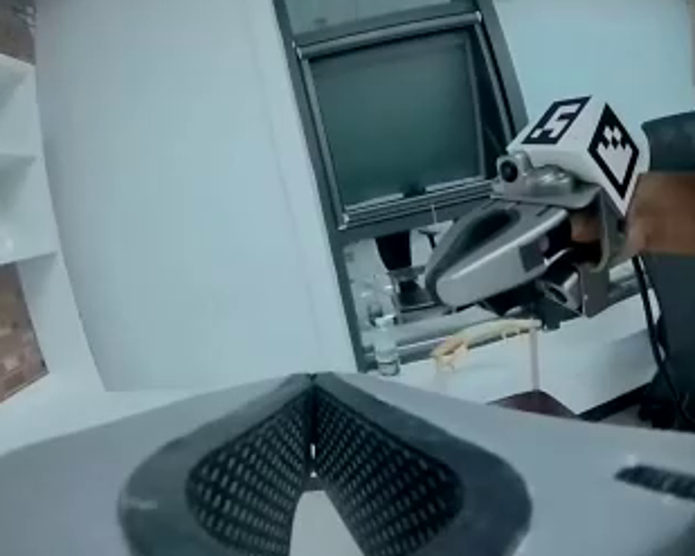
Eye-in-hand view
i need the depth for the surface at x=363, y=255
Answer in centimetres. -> 155.9 cm
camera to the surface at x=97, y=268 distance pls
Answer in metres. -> 1.193 m
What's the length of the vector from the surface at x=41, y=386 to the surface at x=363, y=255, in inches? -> 55.0 in
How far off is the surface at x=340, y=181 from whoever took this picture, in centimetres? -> 154.1 cm
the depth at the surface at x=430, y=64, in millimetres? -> 1396 mm
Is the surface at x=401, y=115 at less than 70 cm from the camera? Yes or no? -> no
